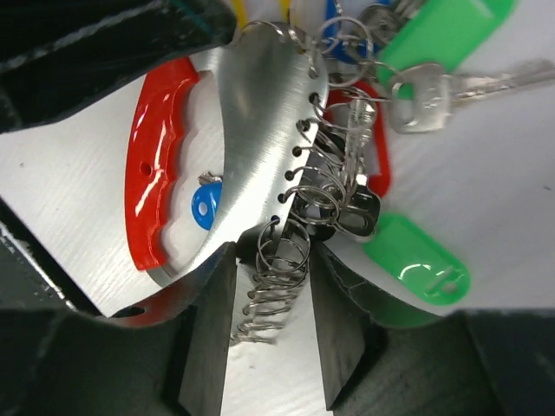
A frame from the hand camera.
depth of the surface at (462, 245) (metres): 0.131
the surface at (356, 45) depth (from camera) (metres): 0.121
the surface at (138, 263) depth value (metres): 0.179
the surface at (264, 19) camera range (metres): 0.132
